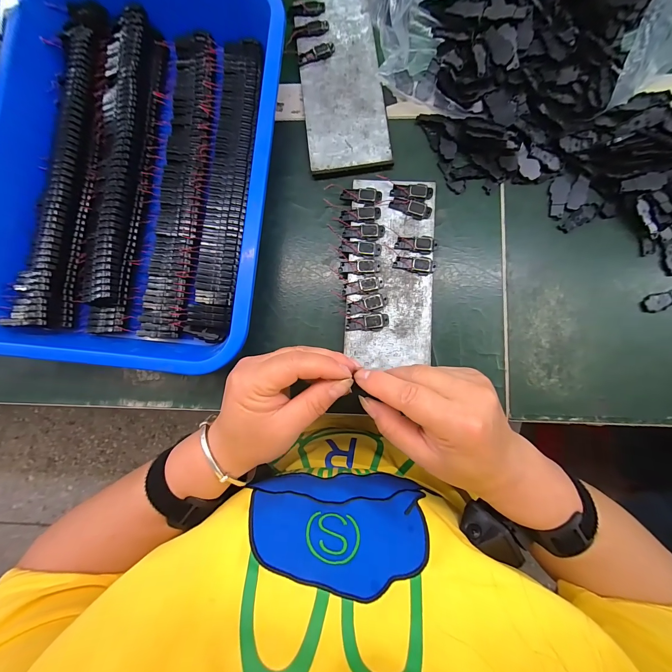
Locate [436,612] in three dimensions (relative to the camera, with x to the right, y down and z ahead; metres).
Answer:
(0.061, 0.166, 0.179)

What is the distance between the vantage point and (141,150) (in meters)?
0.286

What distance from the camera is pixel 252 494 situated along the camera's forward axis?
230 millimetres

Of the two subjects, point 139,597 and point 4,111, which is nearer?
point 139,597

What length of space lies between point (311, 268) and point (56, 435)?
1.377 meters

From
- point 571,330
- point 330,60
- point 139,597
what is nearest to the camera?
point 139,597

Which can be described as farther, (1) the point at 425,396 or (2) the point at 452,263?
(2) the point at 452,263

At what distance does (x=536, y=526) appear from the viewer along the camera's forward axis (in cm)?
21.2

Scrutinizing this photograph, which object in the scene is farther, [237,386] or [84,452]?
[84,452]

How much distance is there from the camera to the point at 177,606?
0.545ft

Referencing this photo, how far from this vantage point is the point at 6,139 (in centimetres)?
27.8

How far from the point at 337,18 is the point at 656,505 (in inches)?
33.57

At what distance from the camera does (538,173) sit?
28.0cm

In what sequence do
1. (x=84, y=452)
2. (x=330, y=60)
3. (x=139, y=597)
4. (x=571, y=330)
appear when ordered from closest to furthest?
(x=139, y=597) → (x=571, y=330) → (x=330, y=60) → (x=84, y=452)

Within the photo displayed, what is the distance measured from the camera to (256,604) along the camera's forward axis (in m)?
0.174

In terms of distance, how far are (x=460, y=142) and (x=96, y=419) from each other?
4.467 feet

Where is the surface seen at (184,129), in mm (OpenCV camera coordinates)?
(-149, -203, 293)

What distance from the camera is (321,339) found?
0.286 metres

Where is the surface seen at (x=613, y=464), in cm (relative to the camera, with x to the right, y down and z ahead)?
(52.6, 24.5, 56.4)

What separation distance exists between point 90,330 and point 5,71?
253mm

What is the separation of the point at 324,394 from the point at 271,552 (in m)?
0.107

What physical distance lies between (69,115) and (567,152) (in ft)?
1.540

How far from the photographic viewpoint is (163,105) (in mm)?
304
